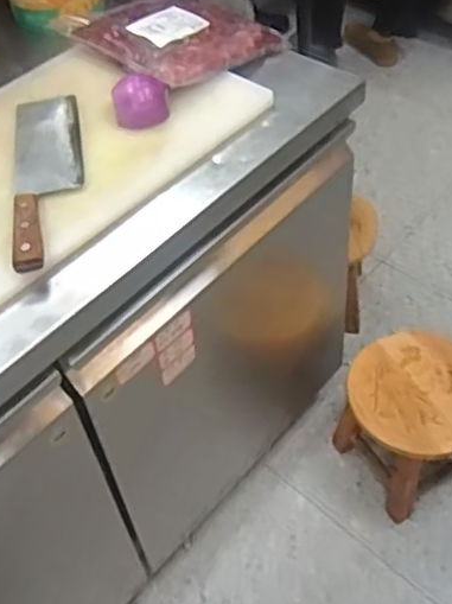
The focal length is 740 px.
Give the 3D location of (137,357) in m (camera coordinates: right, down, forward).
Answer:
(-0.109, 0.067, 0.915)

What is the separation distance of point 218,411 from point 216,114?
1.846 feet

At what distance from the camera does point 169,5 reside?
1089 millimetres

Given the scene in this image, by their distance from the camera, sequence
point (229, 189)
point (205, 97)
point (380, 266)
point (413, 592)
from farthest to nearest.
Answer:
point (380, 266) → point (413, 592) → point (205, 97) → point (229, 189)

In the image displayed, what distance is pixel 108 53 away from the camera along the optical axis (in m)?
1.01

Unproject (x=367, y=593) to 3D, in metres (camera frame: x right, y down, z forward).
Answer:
(0.249, 0.512, 1.365)

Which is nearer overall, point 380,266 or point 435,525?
point 435,525

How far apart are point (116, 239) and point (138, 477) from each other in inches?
21.77

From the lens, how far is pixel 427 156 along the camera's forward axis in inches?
84.81

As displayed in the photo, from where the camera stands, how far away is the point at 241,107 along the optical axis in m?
0.96

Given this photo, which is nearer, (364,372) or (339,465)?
(364,372)

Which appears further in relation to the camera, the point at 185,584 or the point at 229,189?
the point at 185,584

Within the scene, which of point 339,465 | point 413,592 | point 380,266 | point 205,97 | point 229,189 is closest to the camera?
point 229,189

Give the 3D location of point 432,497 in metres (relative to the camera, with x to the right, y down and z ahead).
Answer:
(0.396, 0.373, 1.472)

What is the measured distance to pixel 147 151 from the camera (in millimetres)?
920

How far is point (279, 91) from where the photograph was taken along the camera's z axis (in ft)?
3.27

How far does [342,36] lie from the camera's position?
2330 mm

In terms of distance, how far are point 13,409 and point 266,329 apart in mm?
596

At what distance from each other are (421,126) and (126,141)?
5.008ft

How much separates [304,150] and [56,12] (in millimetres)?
481

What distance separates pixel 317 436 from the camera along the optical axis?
1558 mm

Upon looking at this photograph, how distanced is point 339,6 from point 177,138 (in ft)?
4.94

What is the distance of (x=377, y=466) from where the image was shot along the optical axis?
1.50 metres
